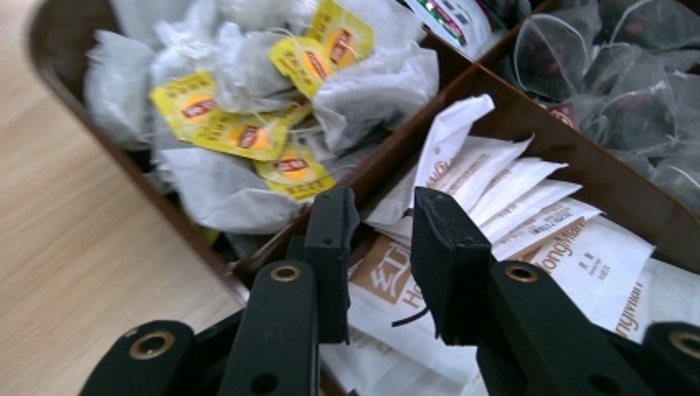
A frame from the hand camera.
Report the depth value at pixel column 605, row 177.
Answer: ~13.7 cm
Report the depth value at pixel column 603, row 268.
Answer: ~12.5 cm
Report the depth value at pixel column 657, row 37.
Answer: ~17.5 cm
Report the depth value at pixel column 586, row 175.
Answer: ~14.1 cm
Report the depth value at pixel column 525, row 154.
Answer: ~15.2 cm
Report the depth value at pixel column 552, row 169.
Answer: ~13.7 cm
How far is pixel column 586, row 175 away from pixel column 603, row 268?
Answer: ~3.7 cm
